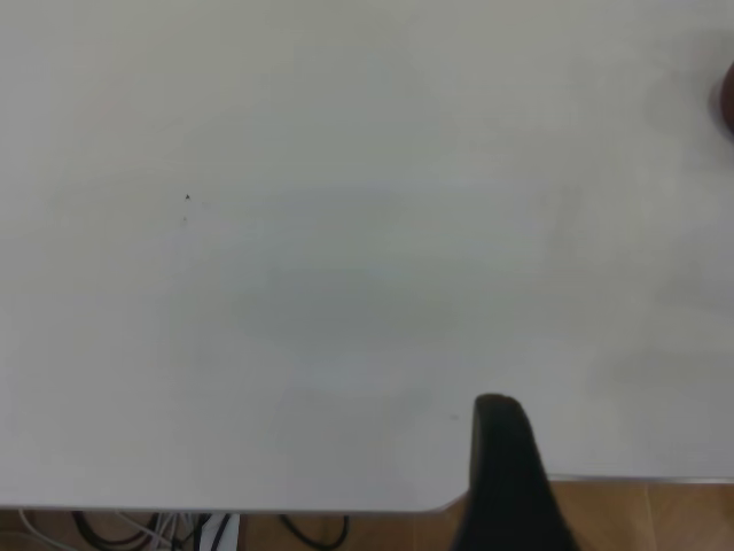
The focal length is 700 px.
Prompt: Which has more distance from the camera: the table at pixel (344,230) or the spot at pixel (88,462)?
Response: Looks like the table at pixel (344,230).

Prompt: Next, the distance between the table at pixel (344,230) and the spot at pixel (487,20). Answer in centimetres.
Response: Just about 25.0 centimetres.

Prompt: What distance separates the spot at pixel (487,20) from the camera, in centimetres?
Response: Its depth is about 63.4 centimetres.

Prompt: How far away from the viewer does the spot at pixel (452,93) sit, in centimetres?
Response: It's about 59.8 centimetres away.

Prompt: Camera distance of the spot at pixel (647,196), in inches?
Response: I'd say 21.8 inches.

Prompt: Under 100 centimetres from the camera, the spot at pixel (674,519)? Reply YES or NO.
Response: NO

